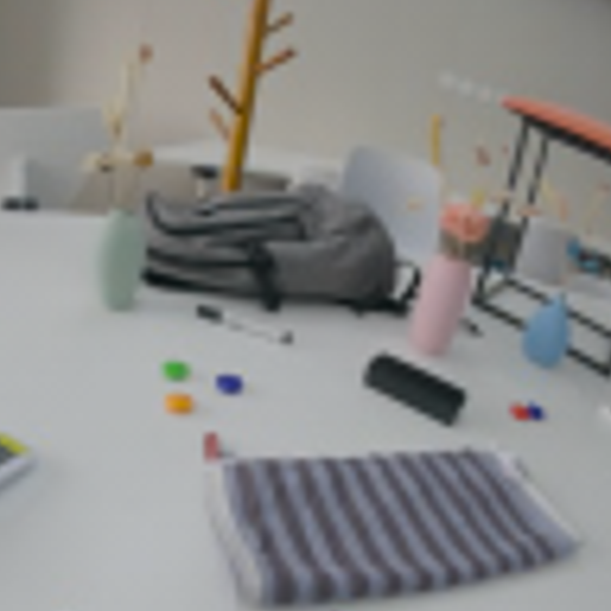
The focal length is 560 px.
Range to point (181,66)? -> 260 centimeters
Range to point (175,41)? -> 254 centimeters
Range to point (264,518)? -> 43 centimeters
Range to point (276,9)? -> 260 centimeters
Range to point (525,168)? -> 318 centimeters
